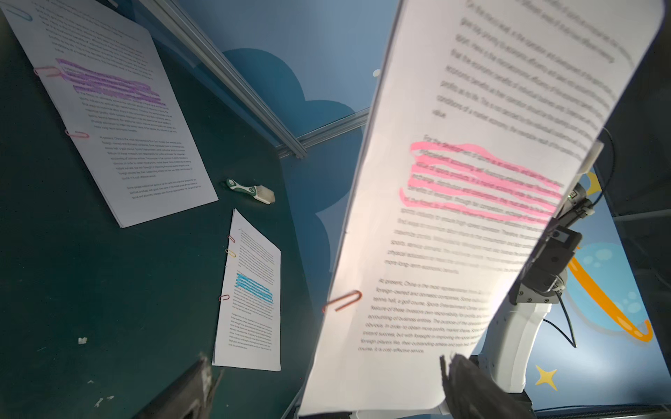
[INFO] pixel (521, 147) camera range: 0.134 meters.
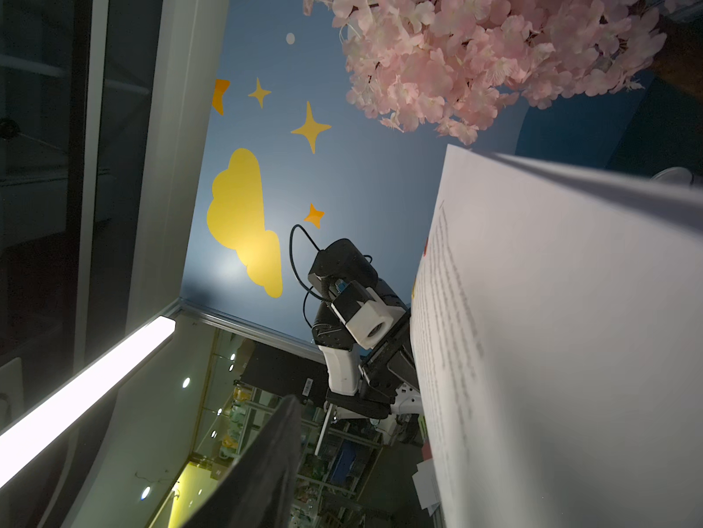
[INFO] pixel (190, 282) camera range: 0.915 meters.
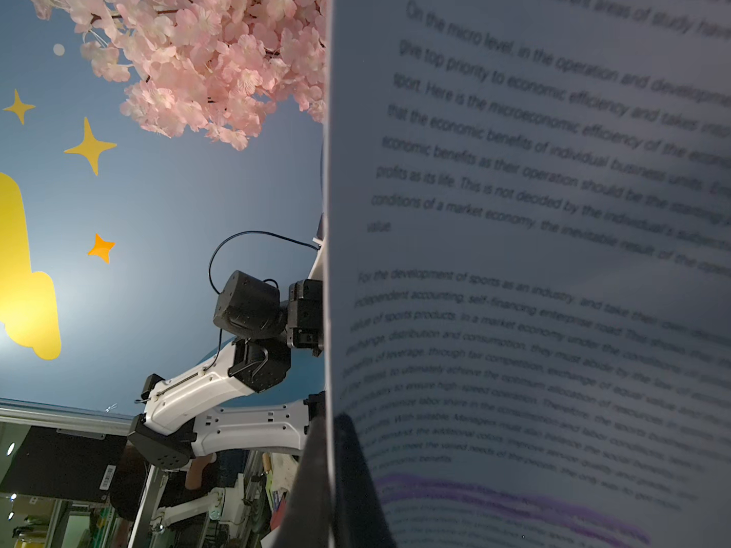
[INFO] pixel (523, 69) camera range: 0.086 meters.
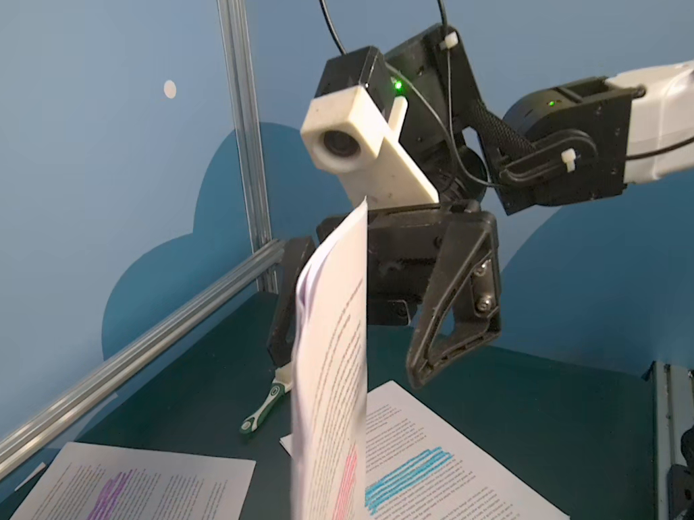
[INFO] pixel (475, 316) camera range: 0.252 meters.
